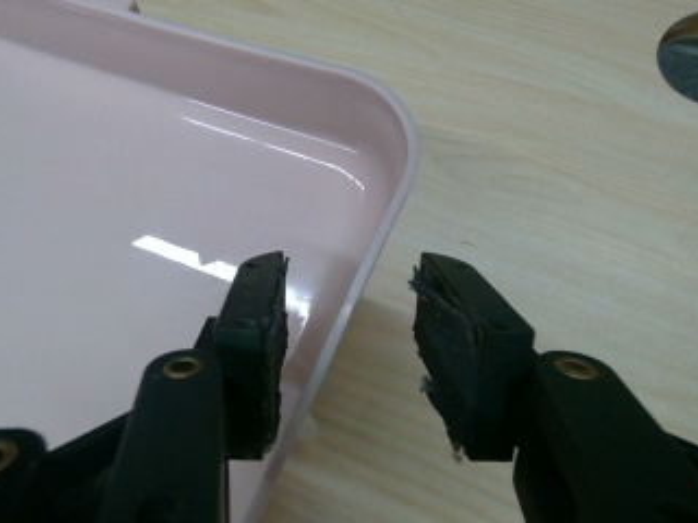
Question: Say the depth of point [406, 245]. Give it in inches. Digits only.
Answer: 8.2

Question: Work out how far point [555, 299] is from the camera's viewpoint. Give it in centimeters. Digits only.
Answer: 19.7

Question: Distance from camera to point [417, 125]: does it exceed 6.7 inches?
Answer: yes

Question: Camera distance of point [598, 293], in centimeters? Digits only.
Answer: 19.6

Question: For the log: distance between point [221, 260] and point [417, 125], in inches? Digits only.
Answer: 4.3

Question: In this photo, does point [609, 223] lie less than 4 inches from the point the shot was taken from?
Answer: no

